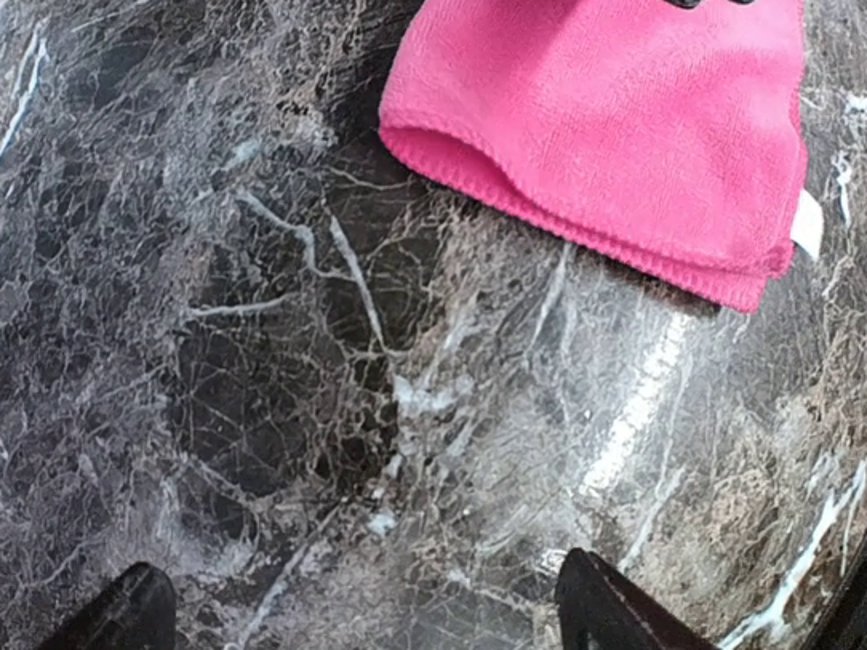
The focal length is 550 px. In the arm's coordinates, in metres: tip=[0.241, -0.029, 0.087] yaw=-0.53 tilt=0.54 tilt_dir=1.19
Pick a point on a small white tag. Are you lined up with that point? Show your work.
Small white tag: at (807, 231)
Where the gripper would land: (387, 496)
Offset right in the image ≈ 0.163 m
Offset up in the image ≈ 0.084 m
Image right, in the arm's axes = (cos(yaw), sin(yaw)) = (cos(-0.53), sin(-0.53)) = (0.863, -0.506)
Image up, in the arm's axes = (-sin(yaw), cos(yaw)) = (0.506, 0.863)
Move = offset right · image right + offset up · image up = 0.163 · (0.863, -0.506) + 0.084 · (0.506, 0.863) = (0.183, -0.010) m
Goal = tip + move = (0.241, -0.029) + (0.183, -0.010) = (0.424, -0.039) m
Distance to move = √(0.183² + (-0.010)²) = 0.183 m
Lined up (within 0.02 m)? 0.183 ≥ 0.02, so no
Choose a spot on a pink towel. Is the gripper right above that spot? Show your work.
Pink towel: at (626, 122)
Where the gripper would land: (387, 496)
Offset right in the image ≈ 0.083 m
Offset up in the image ≈ 0.118 m
Image right, in the arm's axes = (cos(yaw), sin(yaw)) = (cos(-0.53), sin(-0.53)) = (0.863, -0.506)
Image up, in the arm's axes = (-sin(yaw), cos(yaw)) = (0.506, 0.863)
Move = offset right · image right + offset up · image up = 0.083 · (0.863, -0.506) + 0.118 · (0.506, 0.863) = (0.131, 0.060) m
Goal = tip + move = (0.241, -0.029) + (0.131, 0.060) = (0.372, 0.031) m
Distance to move = √(0.131² + 0.060²) = 0.144 m
Lined up (within 0.02 m)? 0.144 ≥ 0.02, so no
